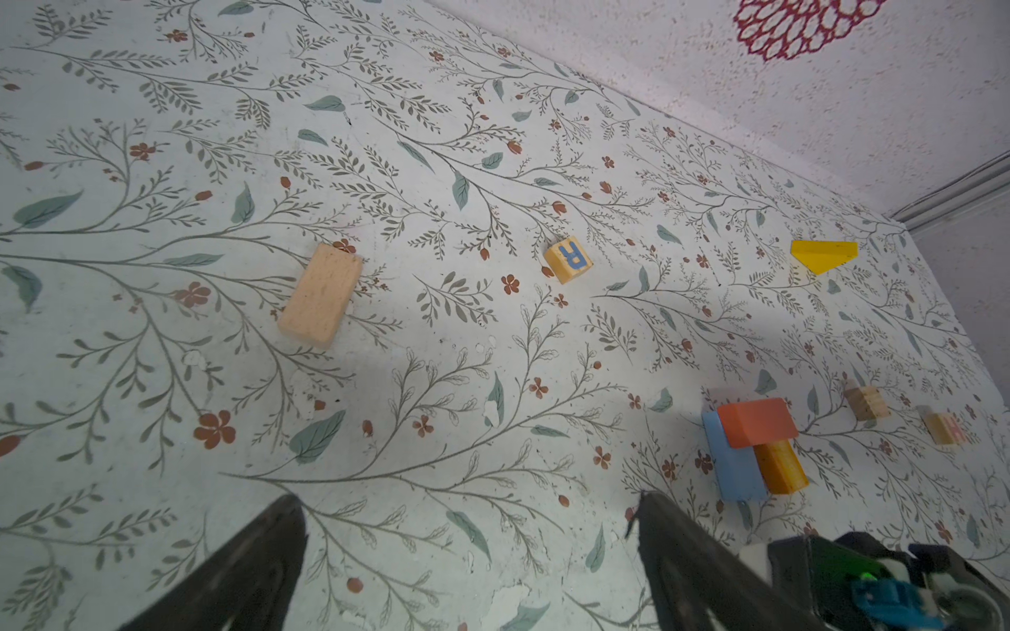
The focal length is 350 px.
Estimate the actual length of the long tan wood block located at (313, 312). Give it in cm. 6.1 centimeters
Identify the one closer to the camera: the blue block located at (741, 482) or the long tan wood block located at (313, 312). the long tan wood block
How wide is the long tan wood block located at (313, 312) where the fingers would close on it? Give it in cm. 3.1 centimeters
